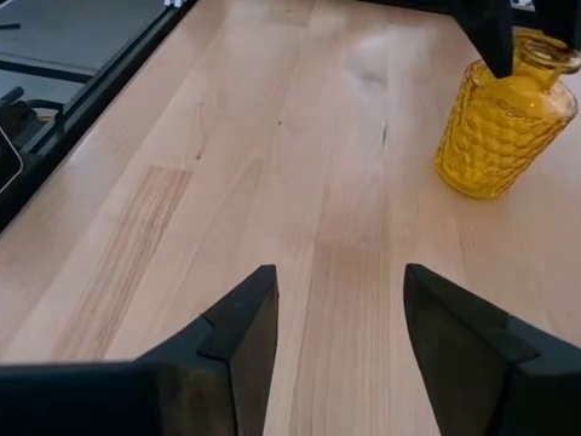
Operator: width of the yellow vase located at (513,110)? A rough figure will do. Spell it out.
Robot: seven centimetres
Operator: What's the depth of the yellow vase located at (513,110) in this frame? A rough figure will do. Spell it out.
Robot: twenty-four centimetres
